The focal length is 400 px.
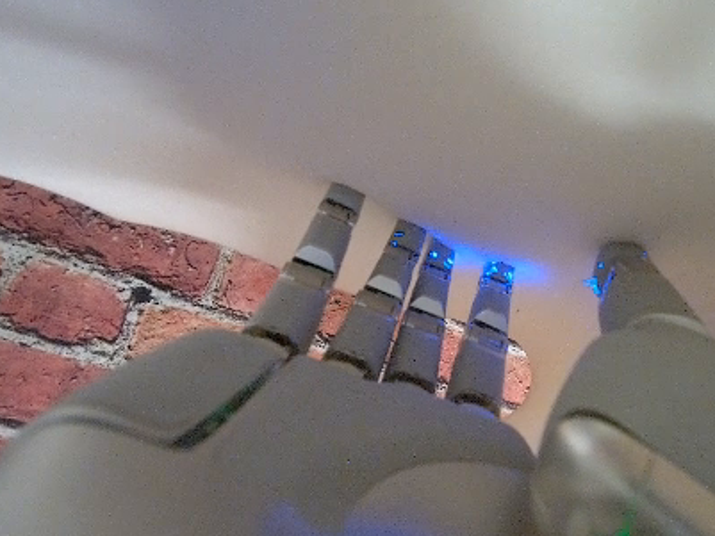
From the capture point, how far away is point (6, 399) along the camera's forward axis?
1.379 ft

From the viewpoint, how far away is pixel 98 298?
44.7 cm

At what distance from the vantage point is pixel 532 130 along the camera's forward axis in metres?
0.081

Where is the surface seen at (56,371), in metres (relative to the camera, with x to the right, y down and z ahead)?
(-0.265, 0.089, 0.430)

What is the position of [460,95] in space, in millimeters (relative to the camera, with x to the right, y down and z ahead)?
(22, -34, 83)

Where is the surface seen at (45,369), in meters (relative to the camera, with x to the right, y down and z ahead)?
(-0.272, 0.087, 0.429)

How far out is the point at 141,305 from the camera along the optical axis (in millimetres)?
453

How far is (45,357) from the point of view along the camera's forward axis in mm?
431

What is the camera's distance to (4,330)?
43.1 cm

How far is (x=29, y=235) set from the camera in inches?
17.72

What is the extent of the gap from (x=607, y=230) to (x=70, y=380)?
47.5 cm

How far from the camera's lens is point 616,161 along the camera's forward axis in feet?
0.253

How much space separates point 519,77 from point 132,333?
1.492 feet

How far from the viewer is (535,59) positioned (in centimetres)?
6.8
